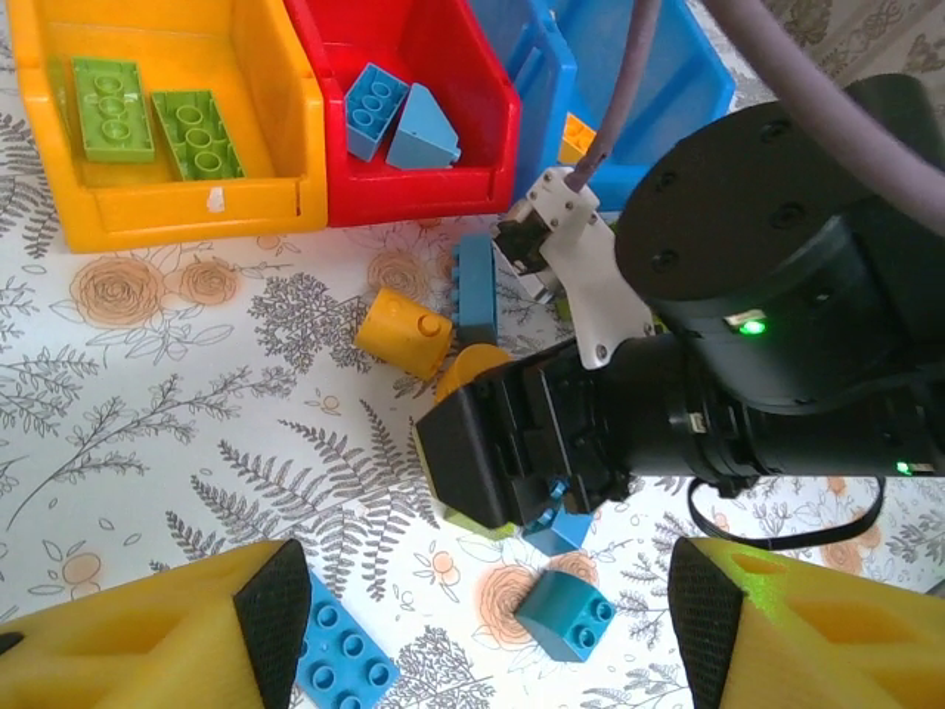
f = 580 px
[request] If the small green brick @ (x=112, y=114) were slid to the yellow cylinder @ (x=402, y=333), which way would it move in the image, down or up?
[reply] down
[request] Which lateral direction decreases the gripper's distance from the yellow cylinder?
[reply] left
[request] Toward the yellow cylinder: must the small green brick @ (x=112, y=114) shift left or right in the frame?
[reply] right
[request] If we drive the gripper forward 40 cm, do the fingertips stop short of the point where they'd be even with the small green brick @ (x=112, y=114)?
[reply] No.
